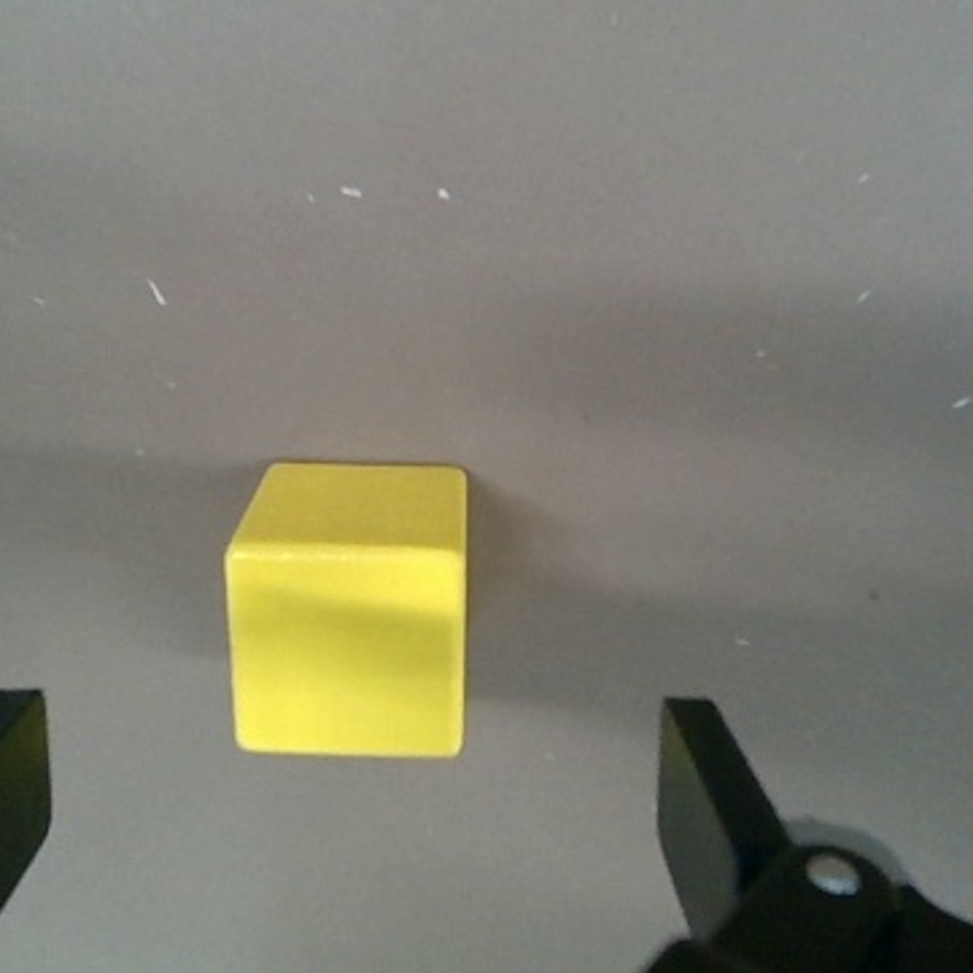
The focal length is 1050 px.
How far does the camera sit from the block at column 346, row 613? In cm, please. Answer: about 22.2 cm
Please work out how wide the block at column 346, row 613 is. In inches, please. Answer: about 2.0 in
